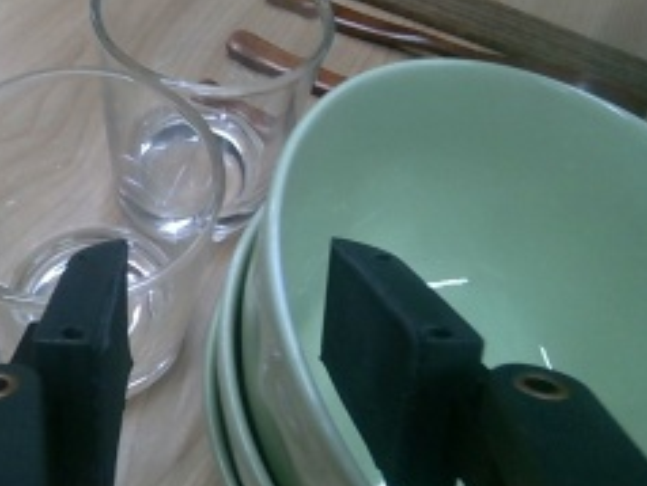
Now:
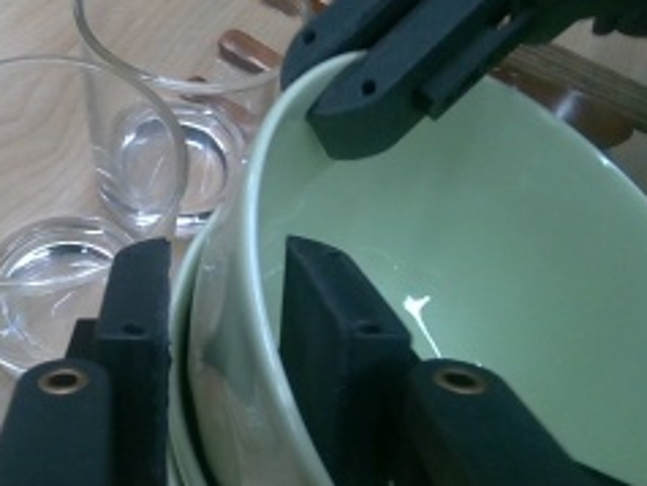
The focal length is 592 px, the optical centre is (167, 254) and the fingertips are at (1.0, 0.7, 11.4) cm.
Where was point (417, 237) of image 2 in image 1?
[463, 233]
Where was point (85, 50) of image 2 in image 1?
[101, 58]
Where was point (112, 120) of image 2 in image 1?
[129, 129]
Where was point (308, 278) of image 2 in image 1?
[364, 282]
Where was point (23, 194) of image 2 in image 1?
[43, 206]
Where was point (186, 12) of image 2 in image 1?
[191, 14]
